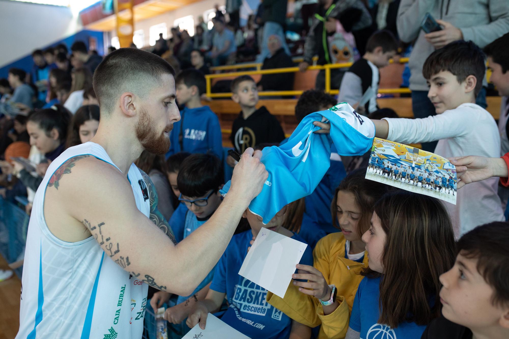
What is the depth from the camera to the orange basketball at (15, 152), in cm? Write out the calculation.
Edges: (4, 152), (29, 152)
Physical size parallel to the image plane ≈ 32.4 cm
Size in the image = 29 − 4 = 25 px
Focal length ≈ 360 px
Depth = focal length × physical size / size in the image = 360 × 32.4 / 25 = 466.6 cm
